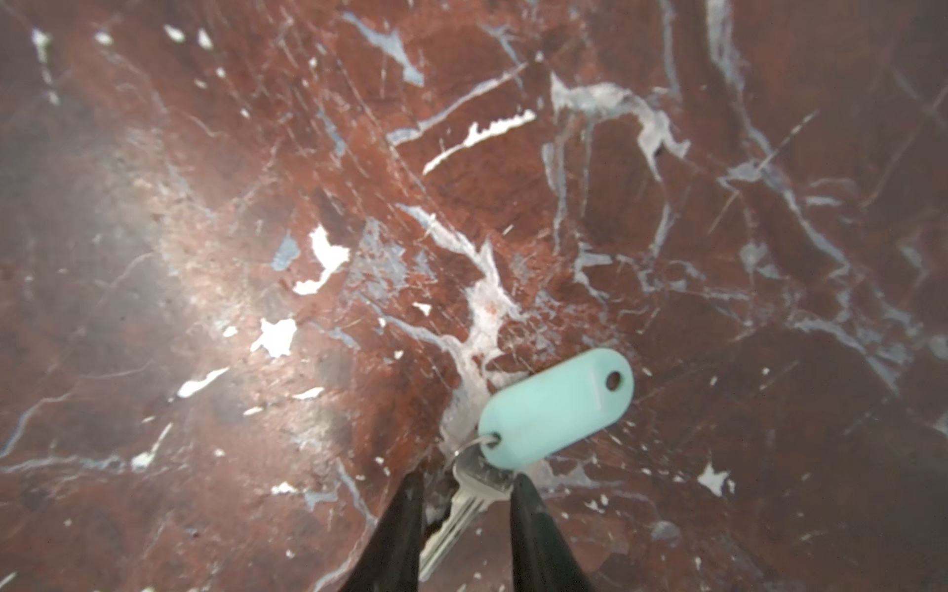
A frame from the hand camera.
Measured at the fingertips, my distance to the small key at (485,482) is 0.010 m.
